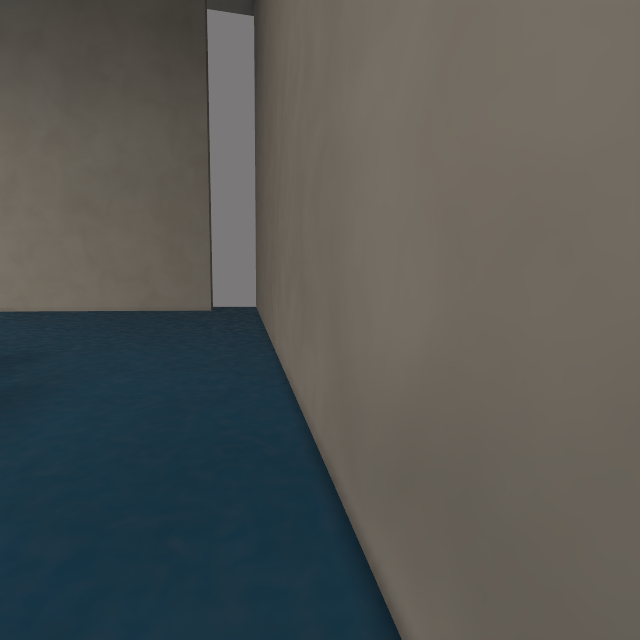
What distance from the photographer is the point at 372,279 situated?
50.9cm

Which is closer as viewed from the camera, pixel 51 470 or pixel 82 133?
pixel 51 470

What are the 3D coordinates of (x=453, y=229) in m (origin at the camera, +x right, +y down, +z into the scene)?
(0.113, -0.077, 0.311)

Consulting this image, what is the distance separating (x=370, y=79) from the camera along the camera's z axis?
50.9 cm

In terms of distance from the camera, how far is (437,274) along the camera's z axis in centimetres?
33.8

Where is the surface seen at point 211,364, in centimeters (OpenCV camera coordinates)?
(-52.5, 21.5, 177.6)

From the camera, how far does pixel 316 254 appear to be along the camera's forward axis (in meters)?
0.90

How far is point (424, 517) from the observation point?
0.37 metres

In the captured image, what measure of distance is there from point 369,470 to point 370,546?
0.11 meters

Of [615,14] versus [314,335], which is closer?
[615,14]

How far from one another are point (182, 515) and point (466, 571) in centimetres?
51.7

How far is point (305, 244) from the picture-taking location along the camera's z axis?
1.06 metres

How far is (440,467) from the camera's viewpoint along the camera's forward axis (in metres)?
0.34

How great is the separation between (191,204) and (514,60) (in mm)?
4871

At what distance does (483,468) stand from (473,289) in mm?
135

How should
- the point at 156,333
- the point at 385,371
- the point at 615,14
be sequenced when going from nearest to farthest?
the point at 615,14 → the point at 385,371 → the point at 156,333

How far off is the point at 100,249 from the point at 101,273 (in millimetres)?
289

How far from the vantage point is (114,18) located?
4225mm

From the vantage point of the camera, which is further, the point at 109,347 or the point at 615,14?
the point at 109,347

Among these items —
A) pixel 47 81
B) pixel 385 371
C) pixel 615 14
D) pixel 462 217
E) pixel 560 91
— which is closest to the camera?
pixel 615 14

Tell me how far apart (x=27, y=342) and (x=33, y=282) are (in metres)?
2.63

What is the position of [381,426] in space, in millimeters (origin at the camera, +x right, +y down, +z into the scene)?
(81, 140, 481)

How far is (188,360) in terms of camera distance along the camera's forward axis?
6.091 ft
